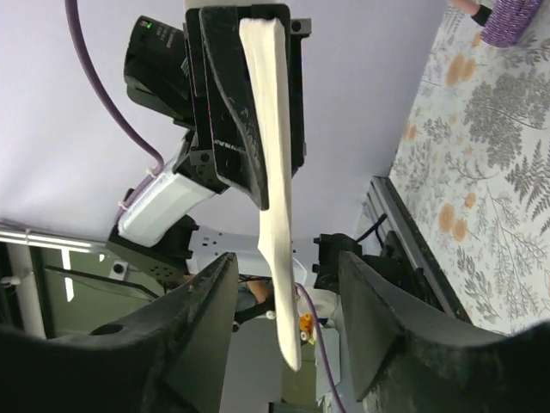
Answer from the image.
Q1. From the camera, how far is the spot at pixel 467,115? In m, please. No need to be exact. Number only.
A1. 0.48

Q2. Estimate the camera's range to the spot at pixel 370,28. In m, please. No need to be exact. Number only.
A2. 0.70

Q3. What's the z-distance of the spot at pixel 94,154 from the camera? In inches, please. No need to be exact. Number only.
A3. 34

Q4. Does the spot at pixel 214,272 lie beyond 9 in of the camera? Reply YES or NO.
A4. NO

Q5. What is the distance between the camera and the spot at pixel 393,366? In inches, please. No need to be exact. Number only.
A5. 3

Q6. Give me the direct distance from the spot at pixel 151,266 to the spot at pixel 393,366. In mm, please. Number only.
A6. 507

